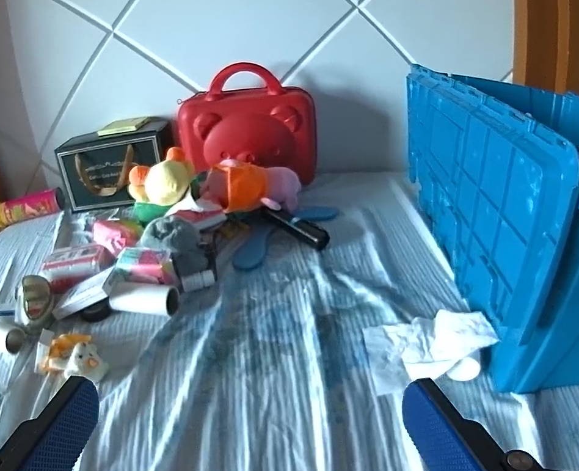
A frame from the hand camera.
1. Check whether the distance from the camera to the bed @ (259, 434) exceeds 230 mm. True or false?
True.
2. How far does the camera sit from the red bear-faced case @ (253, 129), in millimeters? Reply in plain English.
Seen from the camera, the red bear-faced case @ (253, 129) lies at a depth of 748 mm.
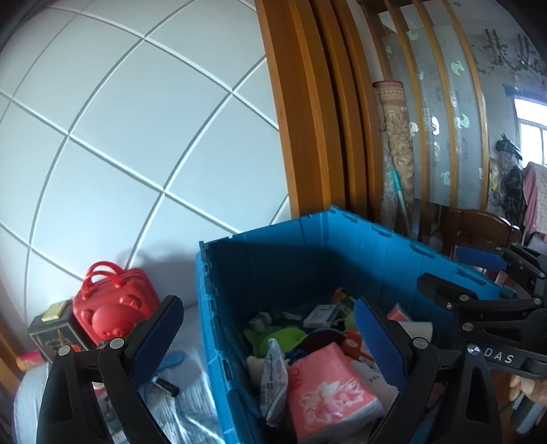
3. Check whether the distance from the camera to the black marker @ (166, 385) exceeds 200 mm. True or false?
True.
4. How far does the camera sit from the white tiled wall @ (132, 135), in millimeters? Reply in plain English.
Seen from the camera, the white tiled wall @ (132, 135) lies at a depth of 537 mm.
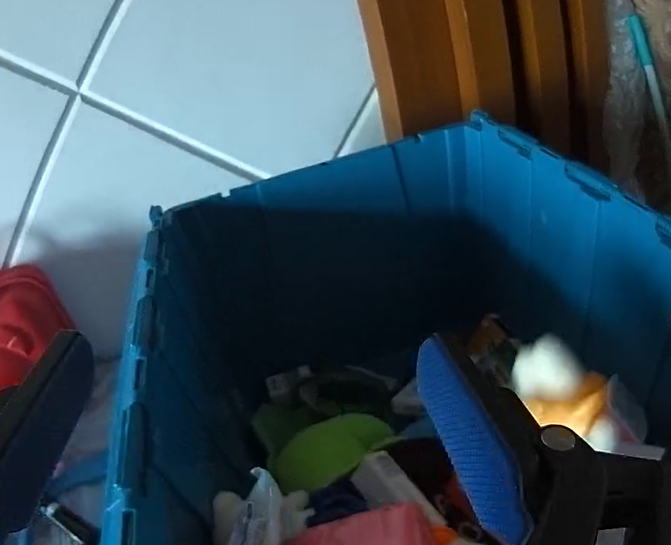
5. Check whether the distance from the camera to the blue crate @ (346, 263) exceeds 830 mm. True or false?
False.
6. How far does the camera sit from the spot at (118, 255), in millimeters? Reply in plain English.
Seen from the camera, the spot at (118, 255) lies at a depth of 717 mm.
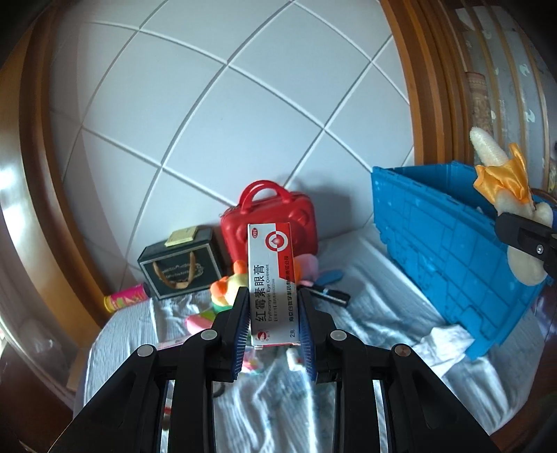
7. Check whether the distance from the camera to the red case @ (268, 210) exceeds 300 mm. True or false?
True.
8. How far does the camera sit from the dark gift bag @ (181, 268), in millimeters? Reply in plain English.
Seen from the camera, the dark gift bag @ (181, 268) lies at a depth of 650 mm.
